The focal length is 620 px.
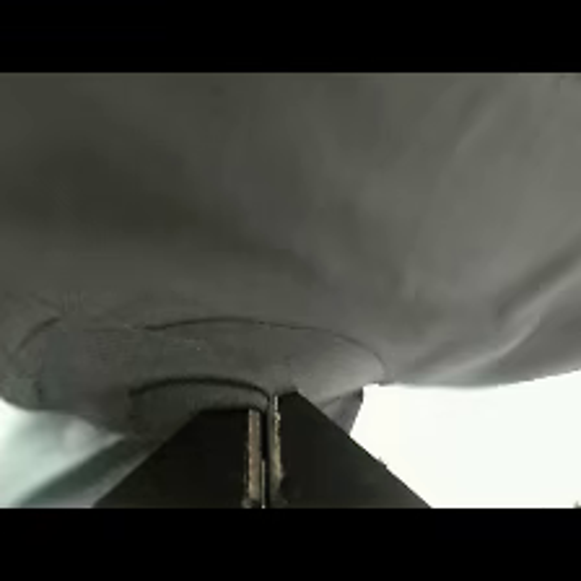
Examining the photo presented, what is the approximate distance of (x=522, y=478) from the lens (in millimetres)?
508

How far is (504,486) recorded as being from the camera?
49.1 cm

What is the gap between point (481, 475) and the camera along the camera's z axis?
457 millimetres

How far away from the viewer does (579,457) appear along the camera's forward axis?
0.56 m
